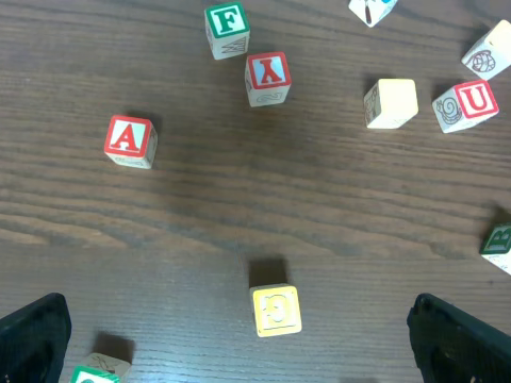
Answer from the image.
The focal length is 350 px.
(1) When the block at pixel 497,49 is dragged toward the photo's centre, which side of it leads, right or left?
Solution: Left
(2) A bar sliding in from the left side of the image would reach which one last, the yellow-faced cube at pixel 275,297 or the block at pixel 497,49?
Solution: The block
